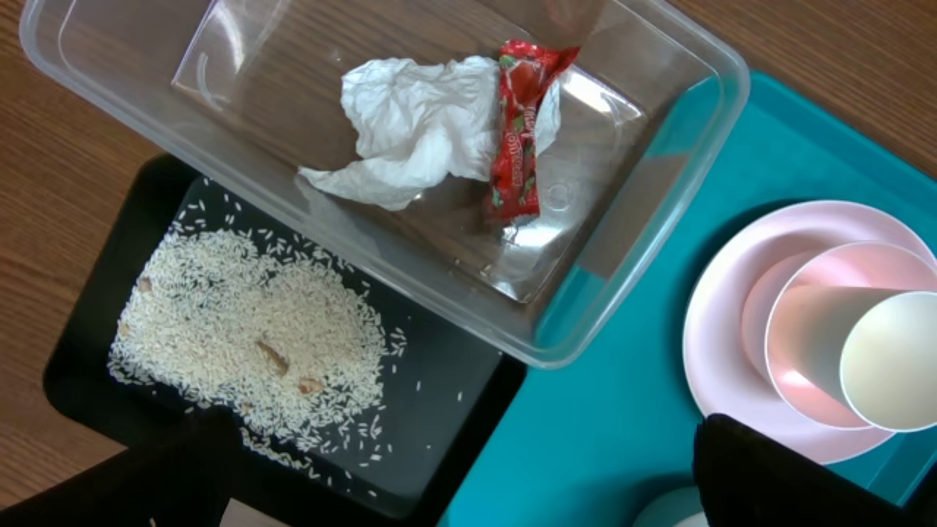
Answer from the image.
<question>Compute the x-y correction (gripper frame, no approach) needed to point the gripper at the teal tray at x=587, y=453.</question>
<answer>3 inches right, 8 inches down</answer>
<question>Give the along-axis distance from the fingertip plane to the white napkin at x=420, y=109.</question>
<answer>about 9 inches</answer>
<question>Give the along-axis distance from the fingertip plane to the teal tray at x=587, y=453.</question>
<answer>about 7 inches</answer>
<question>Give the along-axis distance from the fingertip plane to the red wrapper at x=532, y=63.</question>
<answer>about 10 inches</answer>
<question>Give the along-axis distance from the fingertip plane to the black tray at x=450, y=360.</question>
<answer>about 8 inches</answer>
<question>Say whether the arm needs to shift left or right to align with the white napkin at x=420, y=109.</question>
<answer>left</answer>
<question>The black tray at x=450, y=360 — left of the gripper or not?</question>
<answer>yep</answer>
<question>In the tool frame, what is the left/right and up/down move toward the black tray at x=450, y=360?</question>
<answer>1 inch to the left, 6 inches down</answer>
